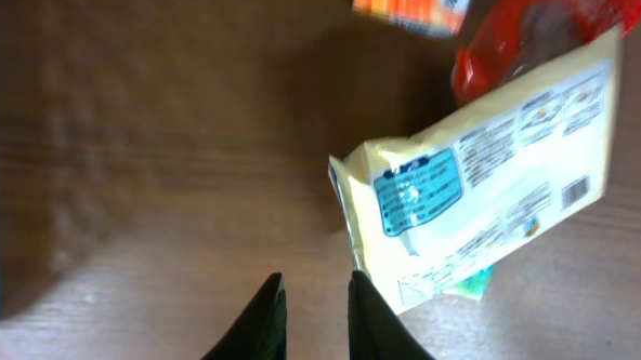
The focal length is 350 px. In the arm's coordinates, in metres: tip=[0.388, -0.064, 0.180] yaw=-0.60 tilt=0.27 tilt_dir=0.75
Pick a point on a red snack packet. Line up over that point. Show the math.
Red snack packet: at (561, 7)
Going straight down, the gripper lands at: (304, 163)
Gap right in the picture ≈ 0.168 m
Gap up in the picture ≈ 0.112 m
Picture right, in the arm's axes = (cos(yaw), sin(yaw)) = (cos(-0.60), sin(-0.60)) = (0.825, -0.565)
Picture up, in the arm's axes = (-sin(yaw), cos(yaw)) = (0.565, 0.825)
Move = gap right × picture right + gap up × picture up = 0.168 × (0.825, -0.565) + 0.112 × (0.565, 0.825) = (0.202, -0.003) m
Target = tip + move = (0.388, -0.064) + (0.202, -0.003) = (0.590, -0.067) m
Length of the move = √(0.202² + (-0.003)²) = 0.202 m
Lined up before moving (within 0.02 m)? 0.202 ≥ 0.02, so no
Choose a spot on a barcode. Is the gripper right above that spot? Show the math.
Barcode: at (575, 191)
Going straight down, the gripper lands at: (304, 163)
Gap right in the picture ≈ 0.197 m
Gap up in the picture ≈ -0.015 m
Picture right, in the arm's axes = (cos(yaw), sin(yaw)) = (cos(-0.60), sin(-0.60)) = (0.825, -0.565)
Picture up, in the arm's axes = (-sin(yaw), cos(yaw)) = (0.565, 0.825)
Move = gap right × picture right + gap up × picture up = 0.197 × (0.825, -0.565) + (-0.015) × (0.565, 0.825) = (0.154, -0.124) m
Target = tip + move = (0.388, -0.064) + (0.154, -0.124) = (0.542, -0.188) m
Length of the move = √(0.154² + (-0.124)²) = 0.198 m
Lined up (within 0.02 m)? 0.198 ≥ 0.02, so no
